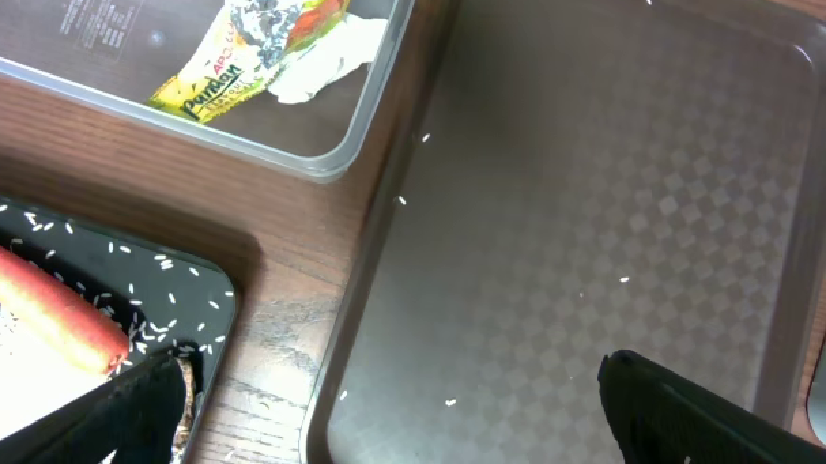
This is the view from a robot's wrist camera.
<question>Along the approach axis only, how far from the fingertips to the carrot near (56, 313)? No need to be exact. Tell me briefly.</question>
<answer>About 13cm.</answer>
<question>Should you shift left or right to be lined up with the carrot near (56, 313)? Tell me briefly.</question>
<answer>Left, that's it.</answer>
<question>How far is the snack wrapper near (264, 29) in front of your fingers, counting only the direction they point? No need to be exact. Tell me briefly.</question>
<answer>Something like 21cm.</answer>
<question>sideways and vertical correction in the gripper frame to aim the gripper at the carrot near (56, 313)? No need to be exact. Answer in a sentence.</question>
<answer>It's 19cm to the left and 8cm down.</answer>
